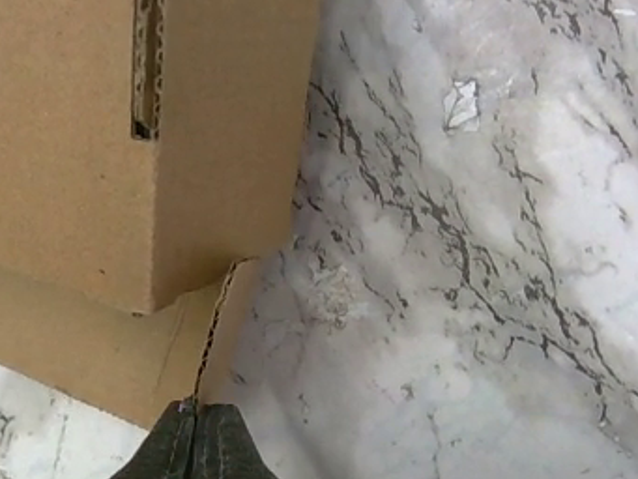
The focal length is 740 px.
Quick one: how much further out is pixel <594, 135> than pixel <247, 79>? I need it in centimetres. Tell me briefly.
That's about 3 centimeters.

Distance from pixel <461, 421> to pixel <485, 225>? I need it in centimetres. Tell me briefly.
4 centimeters

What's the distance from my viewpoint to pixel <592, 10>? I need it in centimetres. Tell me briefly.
Roughly 16 centimeters from the viewpoint.

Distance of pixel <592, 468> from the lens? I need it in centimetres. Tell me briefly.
It's about 16 centimeters away.

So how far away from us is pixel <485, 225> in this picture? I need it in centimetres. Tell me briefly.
17 centimeters or so.

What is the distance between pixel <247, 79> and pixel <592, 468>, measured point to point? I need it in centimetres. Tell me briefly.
They're about 11 centimeters apart.

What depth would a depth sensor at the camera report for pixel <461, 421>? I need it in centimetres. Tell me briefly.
Roughly 17 centimeters.

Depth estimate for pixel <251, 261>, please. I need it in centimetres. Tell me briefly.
It's roughly 15 centimeters from the lens.

